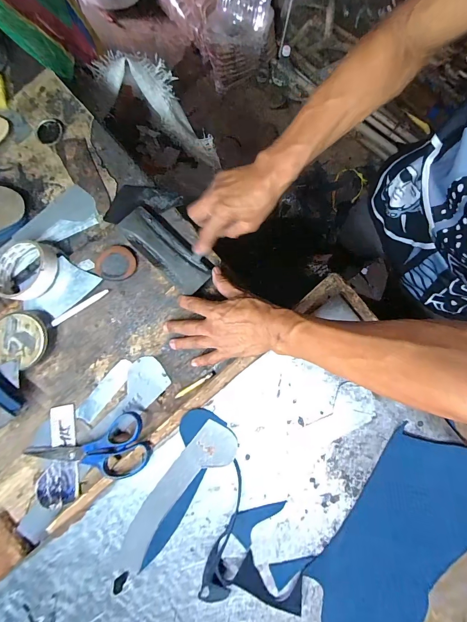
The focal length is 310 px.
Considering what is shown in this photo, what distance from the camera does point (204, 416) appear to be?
0.451 metres

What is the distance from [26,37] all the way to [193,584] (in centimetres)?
80.1

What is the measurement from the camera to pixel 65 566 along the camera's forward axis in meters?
0.499

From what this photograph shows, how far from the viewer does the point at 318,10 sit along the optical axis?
1.047 meters

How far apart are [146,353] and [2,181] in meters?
0.360

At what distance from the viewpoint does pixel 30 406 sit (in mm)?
507

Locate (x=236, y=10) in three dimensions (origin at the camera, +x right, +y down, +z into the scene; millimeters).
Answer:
(10, -1171, 960)

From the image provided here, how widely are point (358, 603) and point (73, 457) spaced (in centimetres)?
41.2

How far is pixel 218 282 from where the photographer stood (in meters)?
0.440

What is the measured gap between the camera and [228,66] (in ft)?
3.634

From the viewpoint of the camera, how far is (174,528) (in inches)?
18.77

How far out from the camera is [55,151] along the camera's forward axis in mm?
493

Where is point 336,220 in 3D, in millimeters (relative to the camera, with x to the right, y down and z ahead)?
(480, -432, 1281)

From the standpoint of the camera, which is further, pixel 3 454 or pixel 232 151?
pixel 232 151

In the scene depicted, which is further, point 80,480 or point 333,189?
point 333,189

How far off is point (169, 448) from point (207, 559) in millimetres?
140

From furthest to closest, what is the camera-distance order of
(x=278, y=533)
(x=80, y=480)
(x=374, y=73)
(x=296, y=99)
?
(x=296, y=99)
(x=80, y=480)
(x=278, y=533)
(x=374, y=73)

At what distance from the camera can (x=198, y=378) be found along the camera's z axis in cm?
47.6

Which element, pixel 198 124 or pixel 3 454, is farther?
pixel 198 124

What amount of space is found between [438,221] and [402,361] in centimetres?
21.4

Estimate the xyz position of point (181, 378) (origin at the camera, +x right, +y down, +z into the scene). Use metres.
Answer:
(-0.065, 0.081, 0.481)

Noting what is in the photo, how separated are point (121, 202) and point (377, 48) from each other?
1.334 ft

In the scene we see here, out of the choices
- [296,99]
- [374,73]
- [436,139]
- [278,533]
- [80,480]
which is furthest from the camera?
[296,99]
